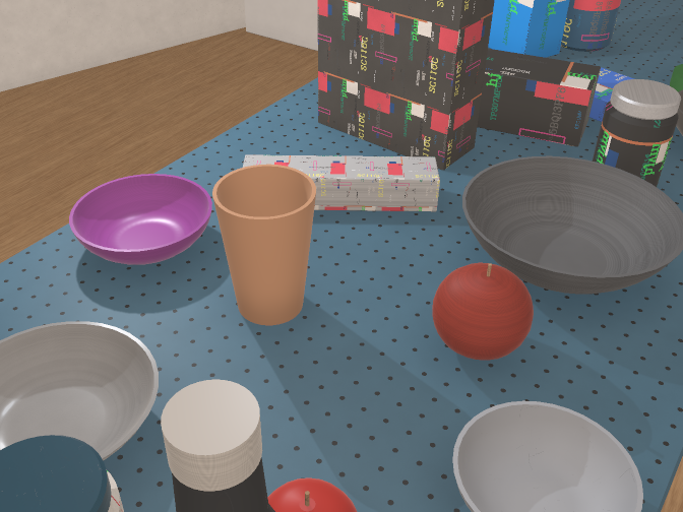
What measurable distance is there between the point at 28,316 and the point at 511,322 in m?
0.38

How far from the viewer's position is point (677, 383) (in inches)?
22.09

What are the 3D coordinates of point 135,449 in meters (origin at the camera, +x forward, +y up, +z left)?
(0.502, -0.130, 0.138)

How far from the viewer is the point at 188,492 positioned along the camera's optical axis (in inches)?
9.11

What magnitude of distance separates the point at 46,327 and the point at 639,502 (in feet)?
1.36

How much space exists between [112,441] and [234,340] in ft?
0.42

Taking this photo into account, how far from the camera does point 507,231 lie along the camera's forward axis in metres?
0.70

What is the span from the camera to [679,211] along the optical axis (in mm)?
648

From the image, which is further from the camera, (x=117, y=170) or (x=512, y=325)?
(x=117, y=170)

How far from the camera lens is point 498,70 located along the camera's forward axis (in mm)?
842

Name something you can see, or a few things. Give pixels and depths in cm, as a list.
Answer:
- jar (638, 128): 69.1 cm
- box (366, 181): 71.7 cm
- bowl (573, 224): 71.3 cm

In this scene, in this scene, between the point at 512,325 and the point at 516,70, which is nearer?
the point at 512,325

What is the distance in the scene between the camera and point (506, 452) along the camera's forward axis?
0.50 metres

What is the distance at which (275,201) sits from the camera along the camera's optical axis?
602 millimetres

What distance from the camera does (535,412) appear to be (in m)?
0.50

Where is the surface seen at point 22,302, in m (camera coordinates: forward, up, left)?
(0.620, -0.038, 0.265)

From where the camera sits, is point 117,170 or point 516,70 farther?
point 117,170

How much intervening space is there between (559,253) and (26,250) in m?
0.48
